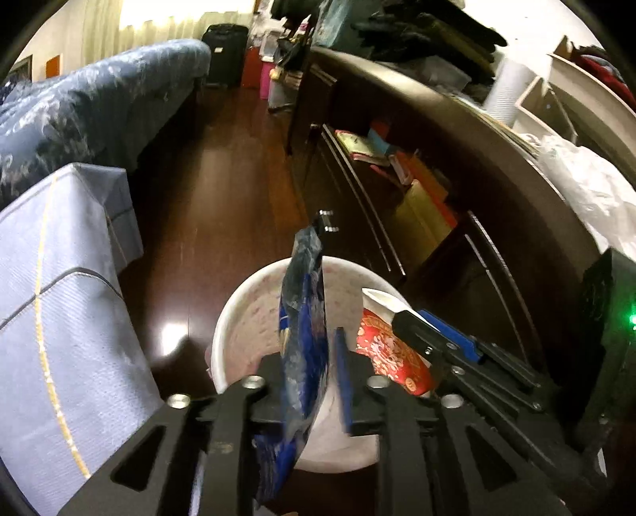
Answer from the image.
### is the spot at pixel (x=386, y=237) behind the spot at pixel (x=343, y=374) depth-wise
Yes.

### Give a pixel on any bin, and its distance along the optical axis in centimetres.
(x=239, y=313), 22.5 cm

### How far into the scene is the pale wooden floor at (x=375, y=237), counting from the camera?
Not in this picture.

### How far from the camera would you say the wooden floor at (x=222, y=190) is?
94.1 cm.

